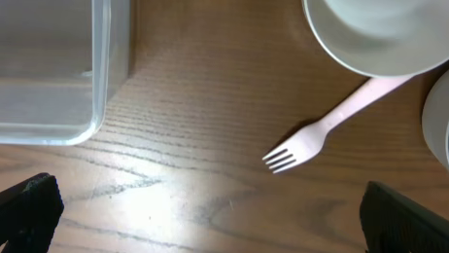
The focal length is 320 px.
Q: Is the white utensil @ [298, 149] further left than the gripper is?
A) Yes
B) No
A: B) No
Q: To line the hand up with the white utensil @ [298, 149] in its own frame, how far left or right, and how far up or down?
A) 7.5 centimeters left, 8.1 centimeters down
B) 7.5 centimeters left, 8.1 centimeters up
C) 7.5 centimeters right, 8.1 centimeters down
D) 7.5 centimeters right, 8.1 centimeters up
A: C) 7.5 centimeters right, 8.1 centimeters down
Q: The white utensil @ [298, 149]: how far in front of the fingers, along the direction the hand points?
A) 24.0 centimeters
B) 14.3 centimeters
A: B) 14.3 centimeters
